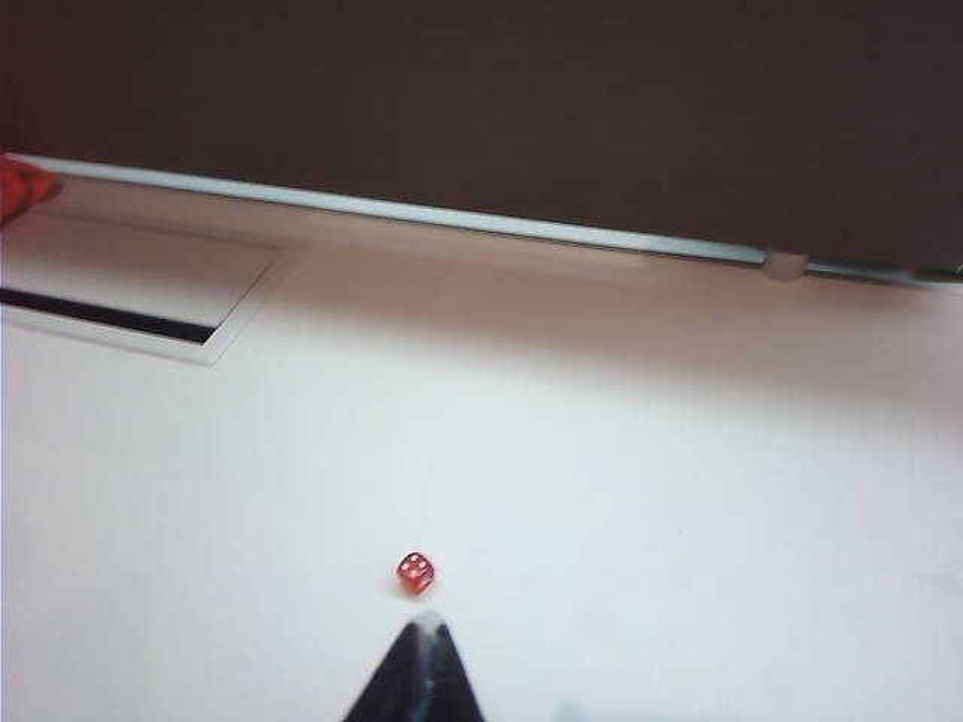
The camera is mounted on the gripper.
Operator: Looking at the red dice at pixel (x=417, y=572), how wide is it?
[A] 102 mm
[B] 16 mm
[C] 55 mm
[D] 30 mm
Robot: B
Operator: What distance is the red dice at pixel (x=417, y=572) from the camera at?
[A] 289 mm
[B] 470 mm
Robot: A
